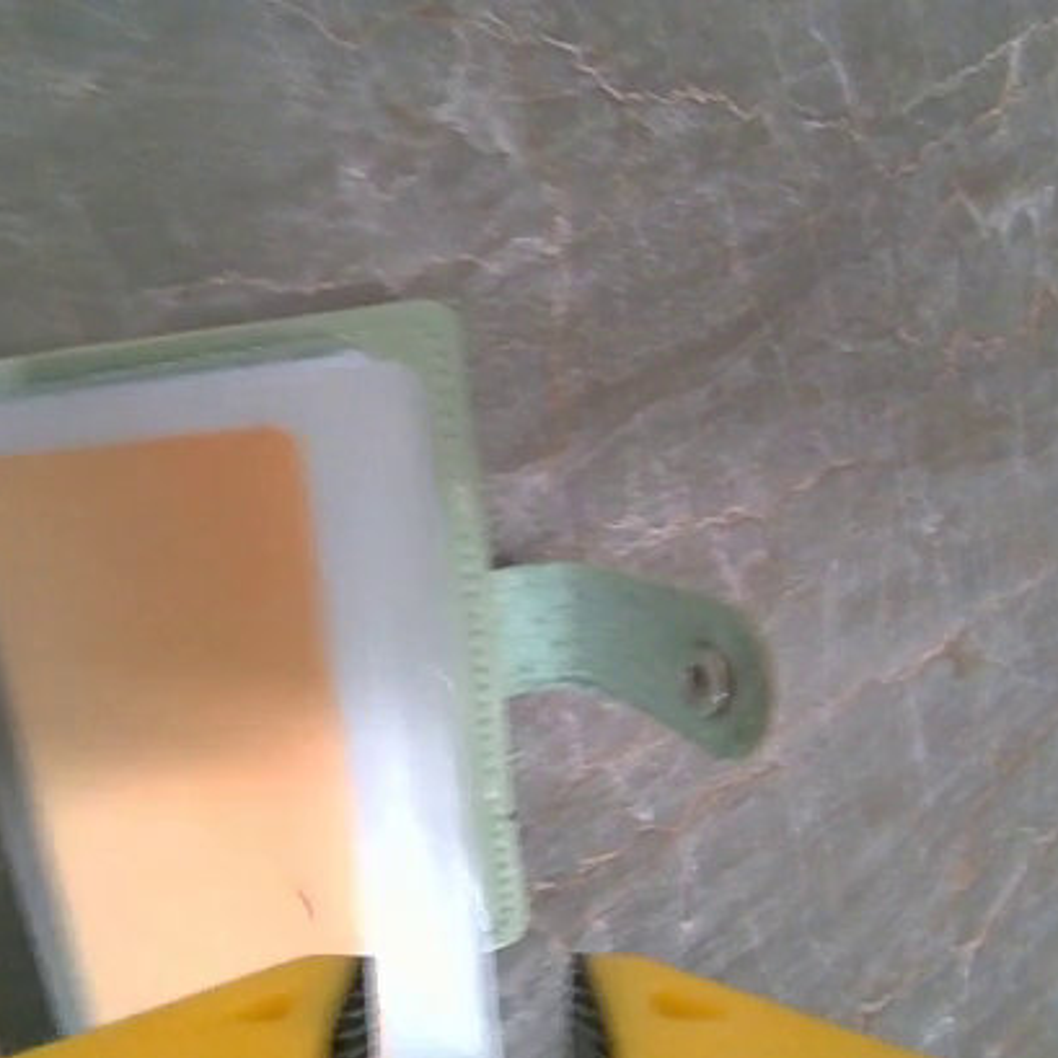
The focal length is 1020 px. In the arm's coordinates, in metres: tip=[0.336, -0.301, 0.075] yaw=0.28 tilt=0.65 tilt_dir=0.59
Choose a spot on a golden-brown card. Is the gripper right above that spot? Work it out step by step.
Golden-brown card: pixel (133, 699)
Going straight down, the gripper lands at: (237, 803)
Gap right in the image ≈ -0.013 m
Gap up in the image ≈ 0.017 m
Image right, in the arm's axes = (cos(yaw), sin(yaw)) = (cos(0.28), sin(0.28)) = (0.961, 0.276)
Image up, in the arm's axes = (-sin(yaw), cos(yaw)) = (-0.276, 0.961)
Move = gap right × image right + gap up × image up = -0.013 × (0.961, 0.276) + 0.017 × (-0.276, 0.961) = (-0.017, 0.013) m
Target = tip + move = (0.336, -0.301) + (-0.017, 0.013) = (0.319, -0.288) m
Length of the move = √((-0.017)² + 0.013²) = 0.021 m
Lined up (within 0.02 m)? 0.021 ≥ 0.02, so no
